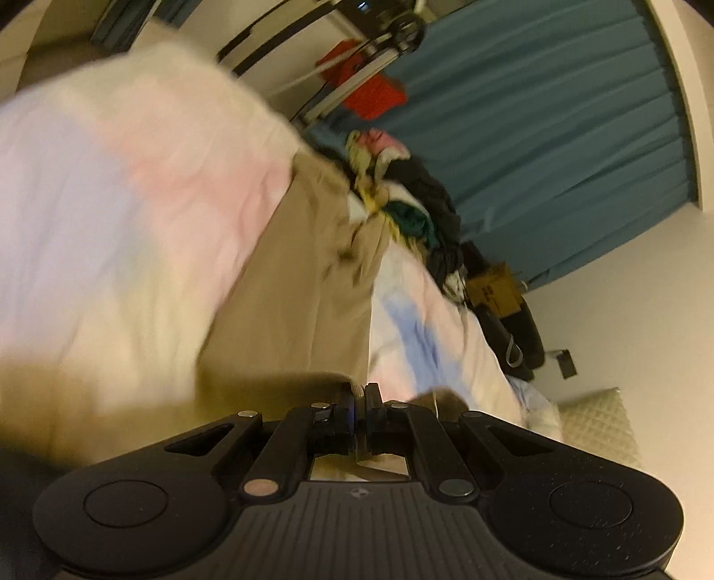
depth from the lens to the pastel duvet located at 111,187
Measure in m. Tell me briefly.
Depth: 0.25 metres.
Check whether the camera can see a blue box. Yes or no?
no
